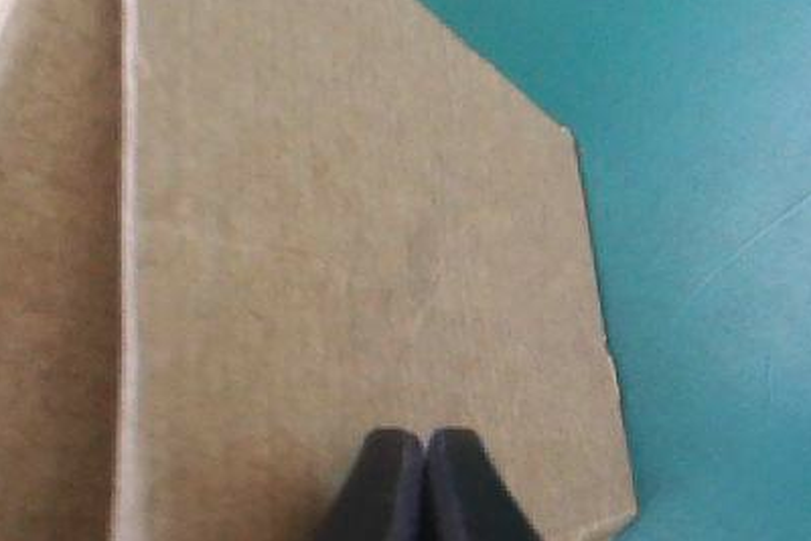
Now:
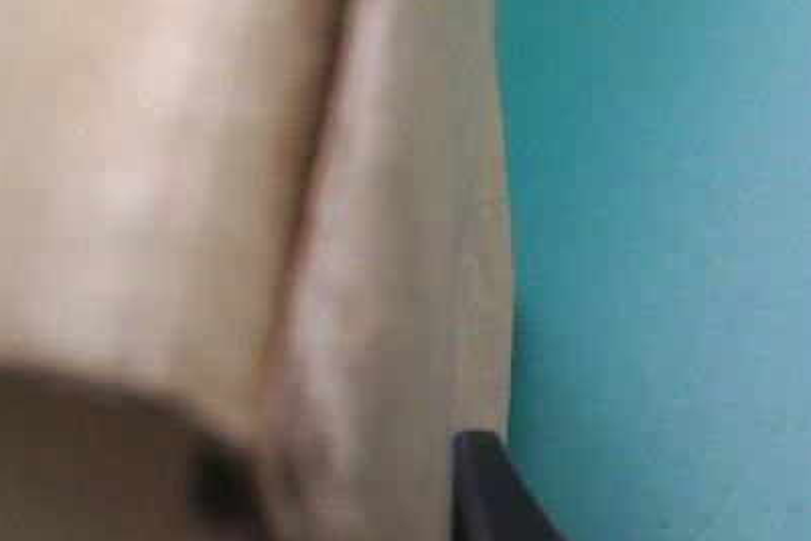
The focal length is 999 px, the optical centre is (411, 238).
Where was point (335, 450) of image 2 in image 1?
moved
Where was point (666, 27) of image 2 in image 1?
out of view
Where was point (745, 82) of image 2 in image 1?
out of view
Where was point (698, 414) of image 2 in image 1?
out of view
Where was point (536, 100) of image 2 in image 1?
out of view
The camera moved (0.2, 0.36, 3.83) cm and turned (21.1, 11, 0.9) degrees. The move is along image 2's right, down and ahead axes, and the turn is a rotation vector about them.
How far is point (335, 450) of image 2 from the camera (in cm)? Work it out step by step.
Same point in image 1: it moved, so can't triangulate
Estimated depth ≈ 7.3 cm
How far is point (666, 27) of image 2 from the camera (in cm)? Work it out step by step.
Same point in image 1: out of view, so can't triangulate
Estimated depth ≈ 27.7 cm
